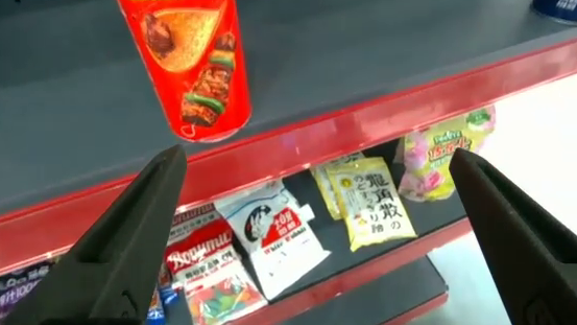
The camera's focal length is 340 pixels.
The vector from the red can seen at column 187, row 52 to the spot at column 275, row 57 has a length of 5.7 in.
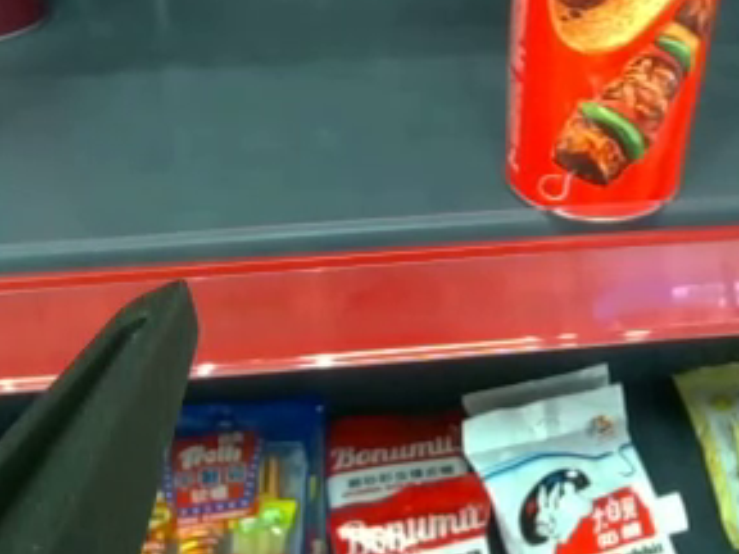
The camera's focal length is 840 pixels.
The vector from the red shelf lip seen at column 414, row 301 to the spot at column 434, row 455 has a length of 16.2 in.
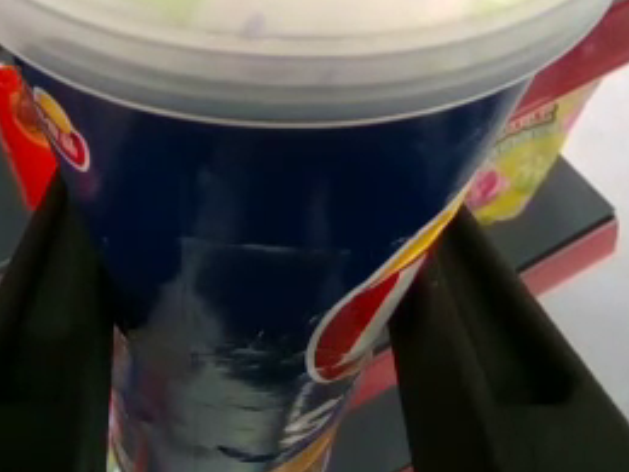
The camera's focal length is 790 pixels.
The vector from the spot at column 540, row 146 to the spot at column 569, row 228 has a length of 4.5 in.
